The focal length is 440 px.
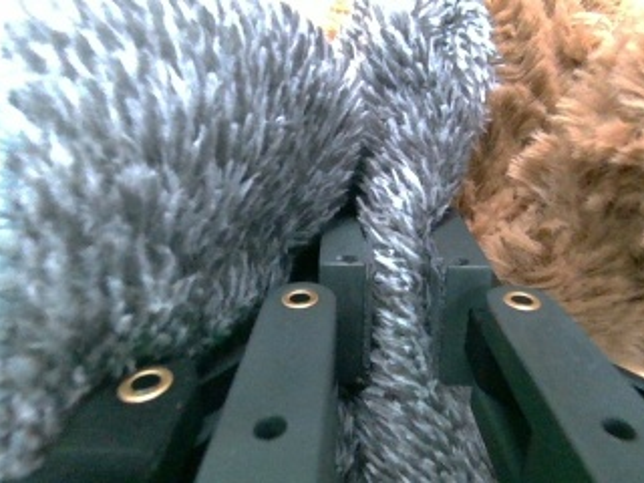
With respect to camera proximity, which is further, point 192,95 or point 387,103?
point 387,103

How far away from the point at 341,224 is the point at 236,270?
2.8 centimetres

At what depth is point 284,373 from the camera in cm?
6.1

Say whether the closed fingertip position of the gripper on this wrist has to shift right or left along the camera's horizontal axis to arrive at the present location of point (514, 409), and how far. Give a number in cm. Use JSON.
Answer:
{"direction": "right", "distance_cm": 1.8}

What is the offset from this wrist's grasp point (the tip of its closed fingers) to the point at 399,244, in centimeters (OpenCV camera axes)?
(0.3, 0.5, -1.6)

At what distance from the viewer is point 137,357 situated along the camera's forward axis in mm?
66

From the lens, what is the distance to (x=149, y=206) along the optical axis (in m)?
0.063

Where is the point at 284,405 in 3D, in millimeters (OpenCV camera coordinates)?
(-5, 21, 56)

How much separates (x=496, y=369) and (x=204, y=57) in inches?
2.68

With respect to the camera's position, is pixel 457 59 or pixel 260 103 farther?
pixel 457 59

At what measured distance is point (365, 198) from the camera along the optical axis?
9.8 cm

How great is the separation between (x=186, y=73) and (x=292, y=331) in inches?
1.61

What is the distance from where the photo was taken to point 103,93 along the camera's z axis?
5.9cm

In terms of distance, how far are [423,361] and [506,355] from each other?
0.89 inches

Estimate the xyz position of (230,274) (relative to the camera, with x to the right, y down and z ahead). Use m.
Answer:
(-0.016, 0.006, 0.078)

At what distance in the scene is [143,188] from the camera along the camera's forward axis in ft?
0.204

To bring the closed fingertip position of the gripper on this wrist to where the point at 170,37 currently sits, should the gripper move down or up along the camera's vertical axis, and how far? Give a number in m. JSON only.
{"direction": "up", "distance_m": 0.024}

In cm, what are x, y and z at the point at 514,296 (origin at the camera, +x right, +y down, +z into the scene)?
(3.5, 1.0, 7.7)

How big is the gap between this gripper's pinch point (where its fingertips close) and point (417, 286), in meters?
0.023

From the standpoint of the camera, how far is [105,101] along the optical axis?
0.059m

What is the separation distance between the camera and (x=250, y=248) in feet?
0.267

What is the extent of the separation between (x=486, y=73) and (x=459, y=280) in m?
0.049

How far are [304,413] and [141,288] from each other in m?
0.029

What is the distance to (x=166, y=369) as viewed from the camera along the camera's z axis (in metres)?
0.066

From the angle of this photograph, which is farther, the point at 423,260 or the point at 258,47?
the point at 423,260
